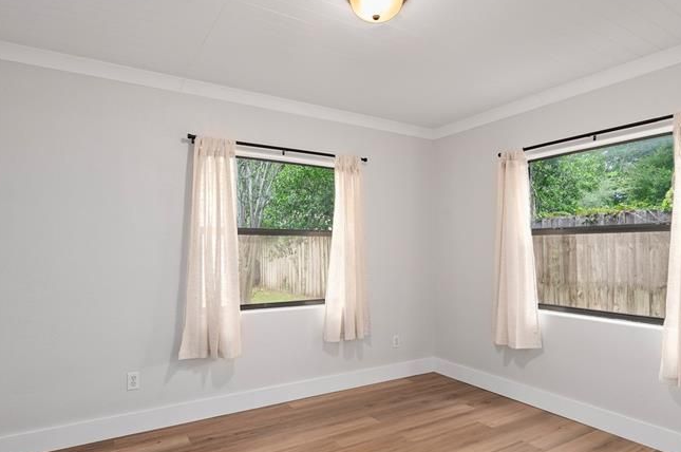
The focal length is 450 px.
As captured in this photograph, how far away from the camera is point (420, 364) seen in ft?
14.8

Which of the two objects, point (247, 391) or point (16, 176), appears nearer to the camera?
point (16, 176)

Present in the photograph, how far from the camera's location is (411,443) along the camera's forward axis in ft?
9.55

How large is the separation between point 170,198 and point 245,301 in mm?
1020

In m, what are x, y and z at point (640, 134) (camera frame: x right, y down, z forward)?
(2.05, -0.62, 3.02)

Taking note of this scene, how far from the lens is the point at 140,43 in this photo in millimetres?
2861

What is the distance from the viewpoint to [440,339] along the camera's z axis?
457cm

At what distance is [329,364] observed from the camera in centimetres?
401

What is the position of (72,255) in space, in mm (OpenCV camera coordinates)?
(-1763, 198, 3019)

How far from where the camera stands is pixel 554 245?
3.65 meters

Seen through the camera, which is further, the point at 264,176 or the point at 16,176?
the point at 264,176

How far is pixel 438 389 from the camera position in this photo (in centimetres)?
401

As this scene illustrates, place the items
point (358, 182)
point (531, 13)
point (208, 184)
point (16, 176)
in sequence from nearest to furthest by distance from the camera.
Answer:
point (531, 13) → point (16, 176) → point (208, 184) → point (358, 182)

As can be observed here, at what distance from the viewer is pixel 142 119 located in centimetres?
330

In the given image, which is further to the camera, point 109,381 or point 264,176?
point 264,176

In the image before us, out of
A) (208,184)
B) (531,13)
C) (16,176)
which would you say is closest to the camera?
(531,13)

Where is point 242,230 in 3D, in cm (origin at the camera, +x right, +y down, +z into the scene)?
(-80, 5, 371)

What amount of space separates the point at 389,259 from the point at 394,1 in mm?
2665

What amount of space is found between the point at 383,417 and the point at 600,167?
8.20ft

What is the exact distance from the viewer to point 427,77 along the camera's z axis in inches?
131

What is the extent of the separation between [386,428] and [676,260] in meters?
2.17

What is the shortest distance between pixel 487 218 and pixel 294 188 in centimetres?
177

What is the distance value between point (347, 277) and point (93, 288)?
1962 mm
